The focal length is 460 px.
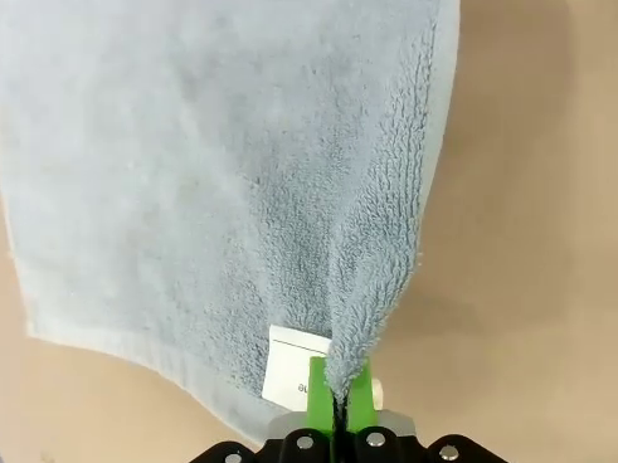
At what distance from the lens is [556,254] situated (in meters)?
0.204

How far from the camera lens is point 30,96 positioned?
0.262 metres

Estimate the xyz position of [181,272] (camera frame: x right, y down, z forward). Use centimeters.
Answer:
(-7.5, 2.3, 26.1)

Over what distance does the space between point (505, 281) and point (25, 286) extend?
33.2 cm

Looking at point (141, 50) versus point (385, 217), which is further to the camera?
point (141, 50)

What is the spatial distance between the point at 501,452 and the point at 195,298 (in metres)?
0.207

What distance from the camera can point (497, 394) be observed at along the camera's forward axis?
0.229 m

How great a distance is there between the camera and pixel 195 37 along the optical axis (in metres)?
0.225

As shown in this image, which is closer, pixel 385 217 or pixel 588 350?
pixel 385 217

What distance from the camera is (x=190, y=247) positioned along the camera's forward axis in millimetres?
256

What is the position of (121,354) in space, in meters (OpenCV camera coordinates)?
(-0.131, 0.083, 0.291)

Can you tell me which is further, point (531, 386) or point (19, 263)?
point (19, 263)

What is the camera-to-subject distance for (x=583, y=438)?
22.0 cm

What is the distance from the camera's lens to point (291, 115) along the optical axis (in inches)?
8.70

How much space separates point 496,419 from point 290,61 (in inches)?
8.90

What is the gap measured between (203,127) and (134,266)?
98 millimetres

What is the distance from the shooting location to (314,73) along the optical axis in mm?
214

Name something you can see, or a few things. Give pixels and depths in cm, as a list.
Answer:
- towel (217, 144): 23.5 cm
